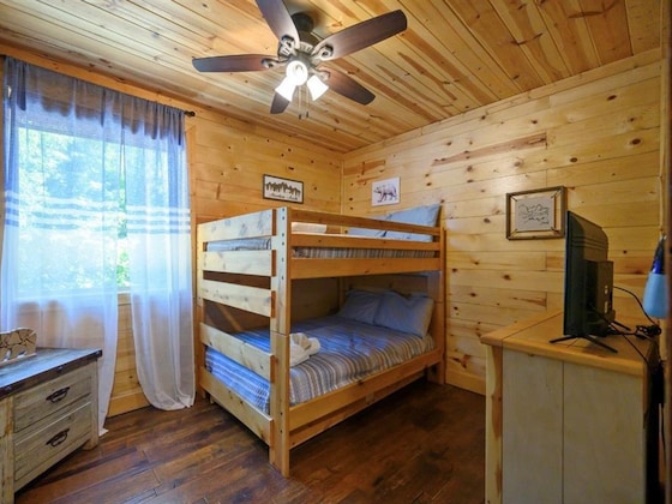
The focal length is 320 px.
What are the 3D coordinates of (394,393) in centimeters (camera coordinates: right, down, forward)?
(47, 114, 257)

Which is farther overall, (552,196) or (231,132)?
(231,132)

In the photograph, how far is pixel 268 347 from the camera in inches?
80.8

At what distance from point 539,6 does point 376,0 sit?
2.57ft

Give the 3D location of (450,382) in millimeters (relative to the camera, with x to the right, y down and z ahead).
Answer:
(980, 1119, 2742)

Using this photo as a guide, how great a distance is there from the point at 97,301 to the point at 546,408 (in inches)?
97.3

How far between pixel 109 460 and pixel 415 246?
2.35 meters

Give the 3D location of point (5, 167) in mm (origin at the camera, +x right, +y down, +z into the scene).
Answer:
(-1862, -476, 1715)

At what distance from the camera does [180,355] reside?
90.9 inches

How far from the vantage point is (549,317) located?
63.0 inches

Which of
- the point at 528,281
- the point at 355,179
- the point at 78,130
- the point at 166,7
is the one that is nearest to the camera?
the point at 166,7

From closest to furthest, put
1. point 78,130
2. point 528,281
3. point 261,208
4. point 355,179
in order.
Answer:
point 78,130
point 528,281
point 261,208
point 355,179

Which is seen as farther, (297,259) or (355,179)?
(355,179)

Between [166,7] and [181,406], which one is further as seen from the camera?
[181,406]

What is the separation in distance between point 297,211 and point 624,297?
82.4 inches

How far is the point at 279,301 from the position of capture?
5.44 ft

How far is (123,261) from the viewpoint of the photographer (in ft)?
7.03

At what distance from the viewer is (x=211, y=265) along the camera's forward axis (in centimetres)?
228

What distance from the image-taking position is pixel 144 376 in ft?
7.23

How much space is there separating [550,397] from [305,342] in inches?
51.4

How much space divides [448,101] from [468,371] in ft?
7.15

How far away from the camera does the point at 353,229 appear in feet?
10.9

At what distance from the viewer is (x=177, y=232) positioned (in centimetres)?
233
